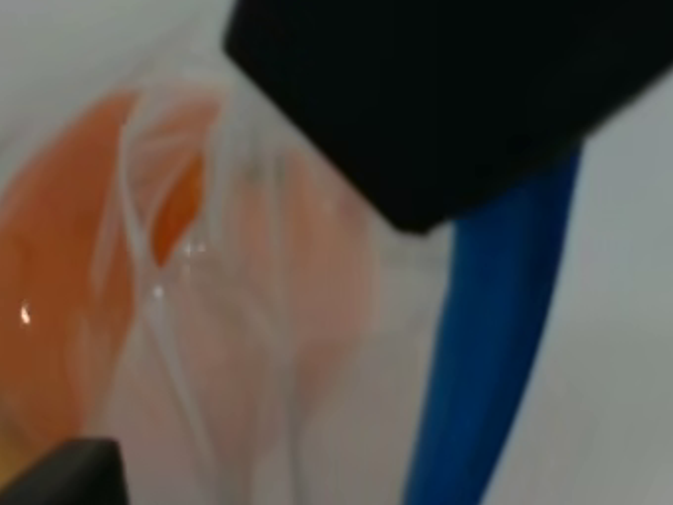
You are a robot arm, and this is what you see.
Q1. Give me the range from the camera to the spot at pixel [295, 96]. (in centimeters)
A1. It's about 7.7 cm away.

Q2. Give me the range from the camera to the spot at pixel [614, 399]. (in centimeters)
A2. It's about 26.4 cm away.

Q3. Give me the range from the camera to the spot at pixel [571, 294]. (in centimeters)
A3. It's about 27.6 cm away.

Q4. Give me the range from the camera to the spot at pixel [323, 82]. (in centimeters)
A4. It's about 7.5 cm away.

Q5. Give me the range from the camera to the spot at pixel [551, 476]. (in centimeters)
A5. It's about 26.2 cm away.

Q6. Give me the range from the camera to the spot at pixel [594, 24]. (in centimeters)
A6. It's about 6.5 cm away.

